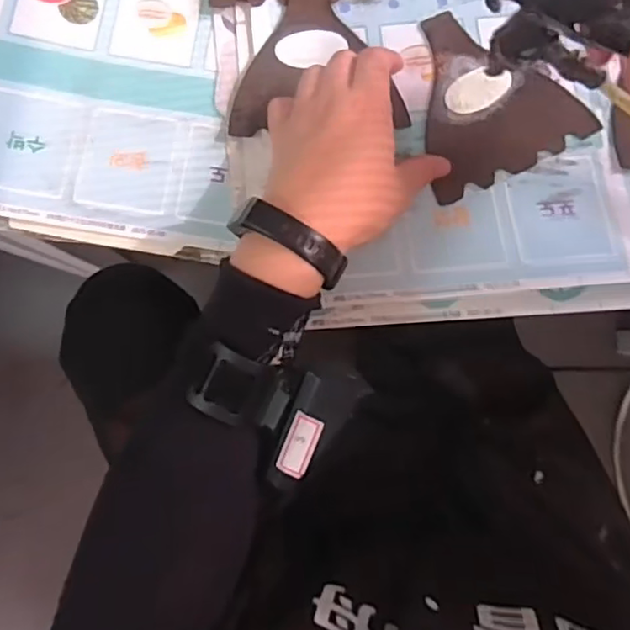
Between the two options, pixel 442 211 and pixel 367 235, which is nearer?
pixel 367 235

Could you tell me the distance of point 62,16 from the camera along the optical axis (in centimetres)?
39.7

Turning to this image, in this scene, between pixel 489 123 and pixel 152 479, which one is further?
pixel 489 123

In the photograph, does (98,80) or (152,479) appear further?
(98,80)

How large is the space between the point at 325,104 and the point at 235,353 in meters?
0.154

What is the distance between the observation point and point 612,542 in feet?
1.931

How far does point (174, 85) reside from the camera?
0.412 m

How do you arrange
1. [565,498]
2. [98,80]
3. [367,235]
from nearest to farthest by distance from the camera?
1. [367,235]
2. [98,80]
3. [565,498]

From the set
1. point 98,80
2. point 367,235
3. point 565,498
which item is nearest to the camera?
point 367,235

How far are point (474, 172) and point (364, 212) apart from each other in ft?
0.395

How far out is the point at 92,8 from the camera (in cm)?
40.3

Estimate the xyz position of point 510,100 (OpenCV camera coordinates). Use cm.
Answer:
(13.4, -15.0, 42.2)

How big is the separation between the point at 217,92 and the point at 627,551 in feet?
1.639

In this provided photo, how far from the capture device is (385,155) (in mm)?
353

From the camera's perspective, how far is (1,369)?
1091 mm

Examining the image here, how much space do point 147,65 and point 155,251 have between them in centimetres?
13.4

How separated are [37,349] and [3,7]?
2.664ft

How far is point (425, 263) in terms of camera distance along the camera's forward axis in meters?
0.417

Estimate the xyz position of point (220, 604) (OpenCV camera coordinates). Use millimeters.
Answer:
(-51, 142, 355)

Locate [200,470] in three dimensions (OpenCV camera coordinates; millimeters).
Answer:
(-64, 80, 360)

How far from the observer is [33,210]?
0.398 meters

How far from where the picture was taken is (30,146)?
39.5 cm

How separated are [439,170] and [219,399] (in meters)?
0.206
